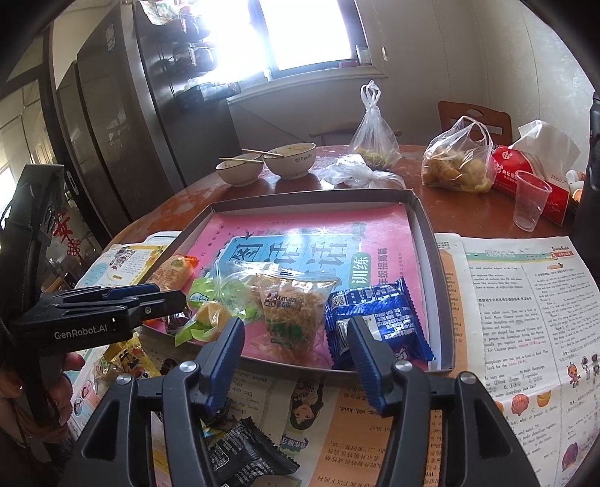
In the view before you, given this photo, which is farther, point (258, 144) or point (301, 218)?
point (258, 144)

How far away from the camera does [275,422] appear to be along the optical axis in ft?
0.436

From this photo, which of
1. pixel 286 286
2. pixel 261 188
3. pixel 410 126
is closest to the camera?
pixel 286 286

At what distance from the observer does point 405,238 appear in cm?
22.6

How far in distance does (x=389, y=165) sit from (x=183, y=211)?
455 millimetres

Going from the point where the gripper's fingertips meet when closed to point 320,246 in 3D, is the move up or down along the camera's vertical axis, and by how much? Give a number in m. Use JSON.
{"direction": "up", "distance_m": 0.054}

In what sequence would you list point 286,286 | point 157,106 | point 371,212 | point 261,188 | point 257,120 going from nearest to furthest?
point 286,286 < point 371,212 < point 261,188 < point 157,106 < point 257,120

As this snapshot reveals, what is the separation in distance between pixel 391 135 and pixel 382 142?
0.081 feet

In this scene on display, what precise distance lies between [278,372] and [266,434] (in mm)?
49

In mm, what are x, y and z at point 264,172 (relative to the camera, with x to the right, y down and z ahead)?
(-85, -227, 547)

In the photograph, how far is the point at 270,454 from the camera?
4.00 inches

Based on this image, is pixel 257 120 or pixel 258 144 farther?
pixel 258 144

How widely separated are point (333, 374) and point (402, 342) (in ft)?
0.158

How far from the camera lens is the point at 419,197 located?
1.043 ft

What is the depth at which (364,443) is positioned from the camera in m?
0.109

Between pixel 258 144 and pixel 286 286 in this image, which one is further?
pixel 258 144

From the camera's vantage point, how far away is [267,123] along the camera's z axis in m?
1.172

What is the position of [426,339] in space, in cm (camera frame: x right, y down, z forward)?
(9.4, 5.7, 14.2)

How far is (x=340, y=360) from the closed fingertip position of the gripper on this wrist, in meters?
0.037

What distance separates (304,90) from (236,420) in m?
1.370

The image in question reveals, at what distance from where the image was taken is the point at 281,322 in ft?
0.475

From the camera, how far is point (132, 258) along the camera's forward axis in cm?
35.8

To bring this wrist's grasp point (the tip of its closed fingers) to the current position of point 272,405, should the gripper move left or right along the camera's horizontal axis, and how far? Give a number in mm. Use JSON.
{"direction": "left", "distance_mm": 19}

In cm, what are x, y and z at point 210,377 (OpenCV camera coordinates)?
(-3.1, 4.2, 7.2)

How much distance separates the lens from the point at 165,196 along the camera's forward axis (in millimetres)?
861

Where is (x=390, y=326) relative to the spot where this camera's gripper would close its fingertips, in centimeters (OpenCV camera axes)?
(5.9, 0.5, 0.7)
